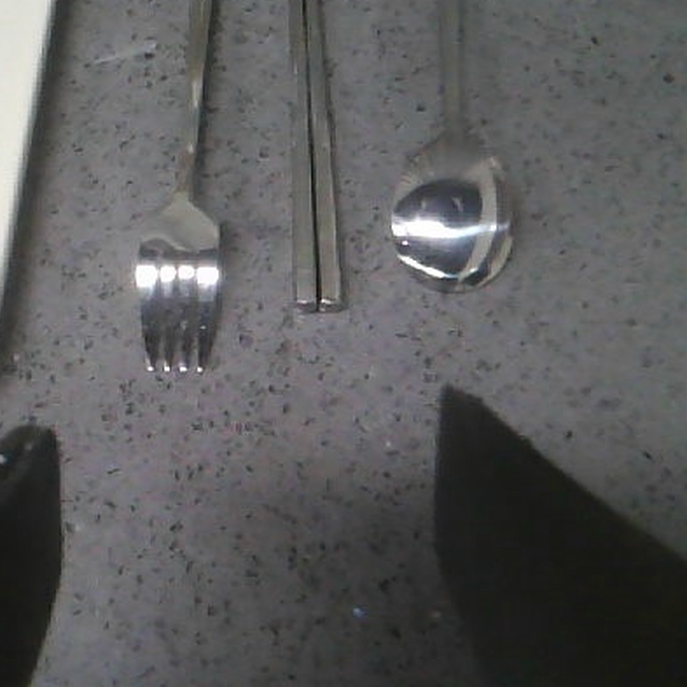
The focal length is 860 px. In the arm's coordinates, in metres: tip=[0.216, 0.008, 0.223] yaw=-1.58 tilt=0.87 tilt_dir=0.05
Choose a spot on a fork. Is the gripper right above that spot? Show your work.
Fork: pixel (186, 208)
Where the gripper would land: (291, 601)
Error right in the picture ≈ -0.028 m
Error up in the picture ≈ 0.115 m
Picture right, in the arm's axes = (cos(yaw), sin(yaw)) = (cos(-1.58), sin(-1.58)) = (-0.009, -1.000)
Picture up, in the arm's axes = (-sin(yaw), cos(yaw)) = (1.000, -0.009)
Move = error right × picture right + error up × picture up = -0.028 × (-0.009, -1.000) + 0.115 × (1.000, -0.009) = (0.115, 0.027) m
Target = tip + move = (0.216, 0.008) + (0.115, 0.027) = (0.331, 0.035) m
Distance to move = √(0.115² + 0.027²) = 0.118 m
Lined up (within 0.02 m)? 0.118 ≥ 0.02, so no
